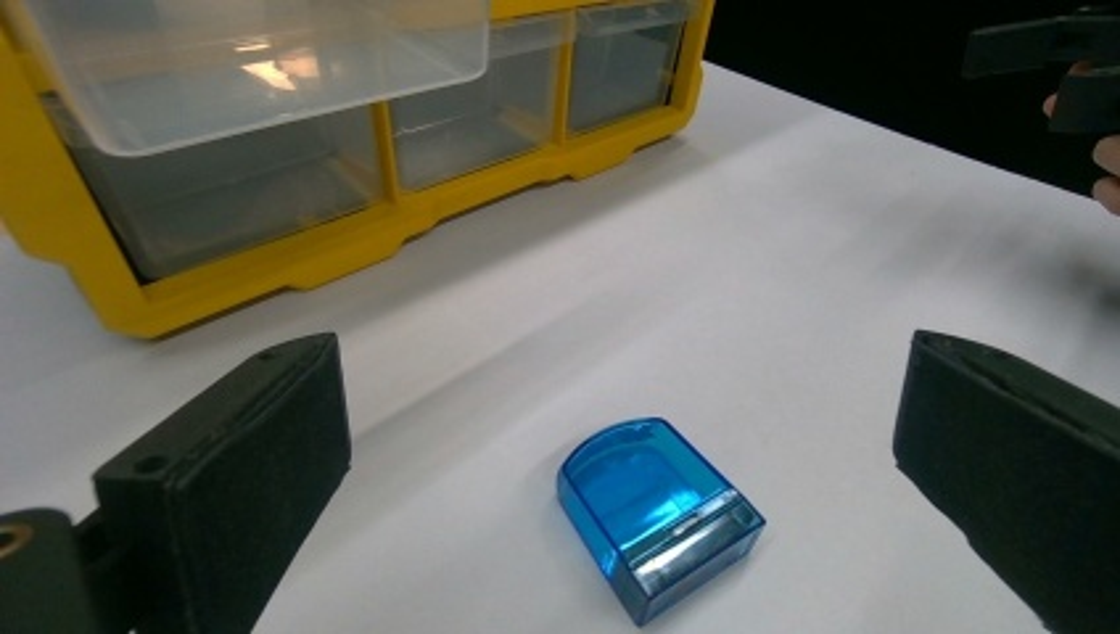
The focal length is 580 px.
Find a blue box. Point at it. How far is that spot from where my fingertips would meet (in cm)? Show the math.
Where the fingertips would meet: at (609, 355), depth ≈ 11.4 cm
Blue box: at (659, 516), depth ≈ 18.7 cm
Forward = object depth - fingertip depth = 18.7 - 11.4 = 7.3 cm
Right of the fingertips ≈ 2.3 cm
Down from the fingertips ≈ 5.8 cm
Distance = √(forward² + right² + down²) = √(7.3² + 2.3² + 5.8²) = 9.6 cm
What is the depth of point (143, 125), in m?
0.136
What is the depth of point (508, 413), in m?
0.238
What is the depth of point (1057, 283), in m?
0.342
